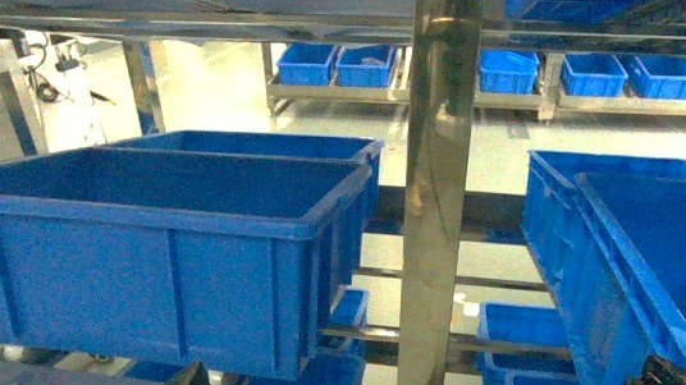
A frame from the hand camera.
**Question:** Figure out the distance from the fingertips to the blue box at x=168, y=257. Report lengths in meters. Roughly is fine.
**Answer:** about 0.44 m

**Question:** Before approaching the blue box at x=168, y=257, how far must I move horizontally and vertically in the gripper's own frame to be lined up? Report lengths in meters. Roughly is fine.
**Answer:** 0.21 m left, then 0.18 m down

